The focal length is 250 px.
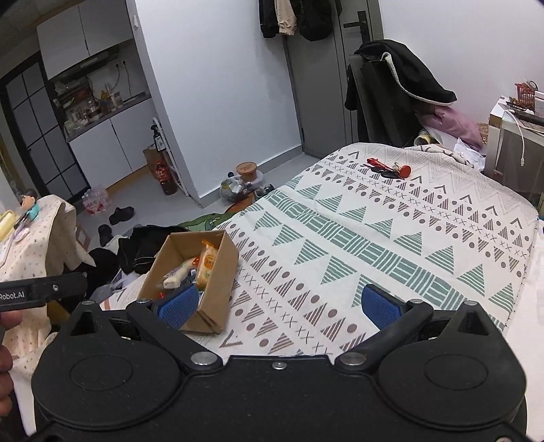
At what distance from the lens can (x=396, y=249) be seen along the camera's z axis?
479mm

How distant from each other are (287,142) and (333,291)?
5.089 feet

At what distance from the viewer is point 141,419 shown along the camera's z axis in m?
0.032

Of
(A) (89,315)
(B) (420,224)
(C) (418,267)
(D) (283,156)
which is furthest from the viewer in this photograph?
(D) (283,156)

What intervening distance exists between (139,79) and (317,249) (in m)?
2.854

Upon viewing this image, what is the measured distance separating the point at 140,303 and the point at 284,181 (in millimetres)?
1621

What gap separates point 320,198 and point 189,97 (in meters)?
1.058

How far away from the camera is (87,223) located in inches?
71.22

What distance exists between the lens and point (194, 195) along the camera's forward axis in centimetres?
160.3

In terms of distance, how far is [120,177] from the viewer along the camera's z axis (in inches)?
85.27

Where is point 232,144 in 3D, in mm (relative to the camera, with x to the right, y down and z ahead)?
(-295, -503, 1556)

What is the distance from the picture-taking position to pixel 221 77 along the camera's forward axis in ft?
4.262

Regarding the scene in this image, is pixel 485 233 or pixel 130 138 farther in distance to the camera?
pixel 130 138

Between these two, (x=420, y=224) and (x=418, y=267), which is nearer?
(x=418, y=267)

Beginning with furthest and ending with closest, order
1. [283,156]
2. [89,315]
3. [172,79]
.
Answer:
1. [283,156]
2. [172,79]
3. [89,315]

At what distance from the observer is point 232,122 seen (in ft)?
4.870

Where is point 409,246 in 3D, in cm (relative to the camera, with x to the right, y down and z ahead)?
(26.9, 4.8, 47.5)

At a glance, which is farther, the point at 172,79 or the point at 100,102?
the point at 100,102

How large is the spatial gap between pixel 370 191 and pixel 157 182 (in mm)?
1936

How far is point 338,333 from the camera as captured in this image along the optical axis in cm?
37.2

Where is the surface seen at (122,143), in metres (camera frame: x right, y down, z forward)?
(-1.513, -0.773, 2.030)

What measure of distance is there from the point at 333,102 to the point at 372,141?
2.302 feet

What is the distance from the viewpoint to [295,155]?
6.227 feet
